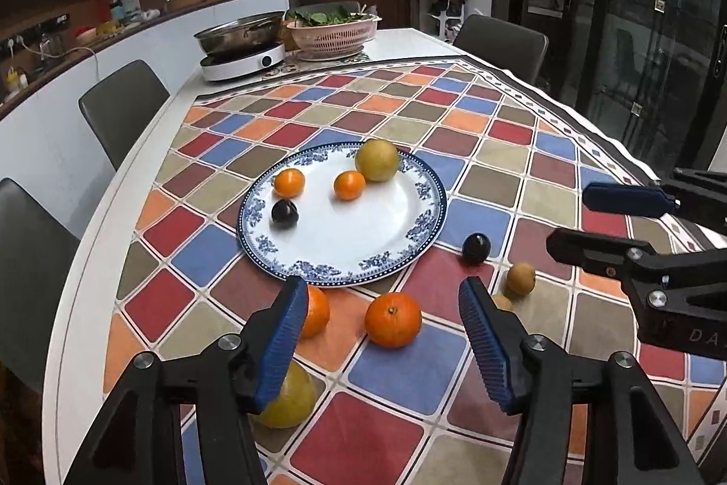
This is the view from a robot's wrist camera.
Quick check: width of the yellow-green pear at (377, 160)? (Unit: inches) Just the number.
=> 1.9
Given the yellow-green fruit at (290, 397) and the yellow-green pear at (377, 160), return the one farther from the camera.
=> yellow-green pear
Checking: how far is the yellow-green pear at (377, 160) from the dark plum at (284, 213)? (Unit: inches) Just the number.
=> 4.4
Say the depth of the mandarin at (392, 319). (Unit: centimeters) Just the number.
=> 19.8
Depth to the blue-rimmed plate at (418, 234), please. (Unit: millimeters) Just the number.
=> 283
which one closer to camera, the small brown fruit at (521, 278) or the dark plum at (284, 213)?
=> small brown fruit
